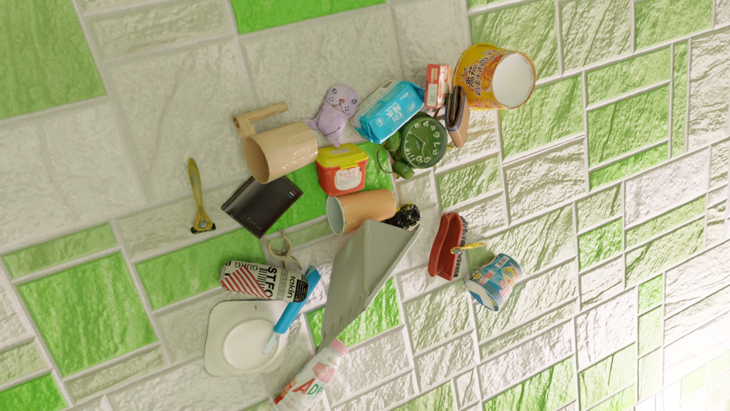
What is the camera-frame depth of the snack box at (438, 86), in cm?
97.8
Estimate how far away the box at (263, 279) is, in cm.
97.5
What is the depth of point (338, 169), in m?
0.934
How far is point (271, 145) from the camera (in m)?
0.861
